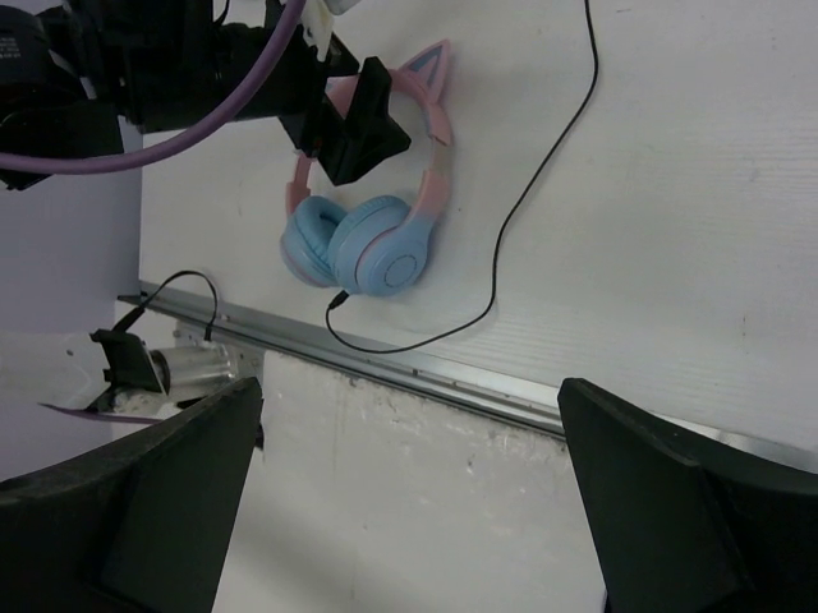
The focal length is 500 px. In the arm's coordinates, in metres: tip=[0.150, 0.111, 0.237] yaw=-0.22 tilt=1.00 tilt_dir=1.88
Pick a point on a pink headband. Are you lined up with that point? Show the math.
Pink headband: pixel (418, 79)
Where the gripper would land, going straight down: (633, 333)
Gap right in the image ≈ -0.166 m
Gap up in the image ≈ 0.209 m
Image right, in the arm's axes = (cos(yaw), sin(yaw)) = (cos(-0.22), sin(-0.22)) = (0.976, -0.218)
Image up, in the arm's axes = (-sin(yaw), cos(yaw)) = (0.218, 0.976)
Move = gap right × image right + gap up × image up = -0.166 × (0.976, -0.218) + 0.209 × (0.218, 0.976) = (-0.116, 0.240) m
Target = tip + move = (0.150, 0.111) + (-0.116, 0.240) = (0.034, 0.351) m
Distance to move = √((-0.116)² + 0.240²) = 0.267 m
Lined up (within 0.02 m)? 0.267 ≥ 0.02, so no
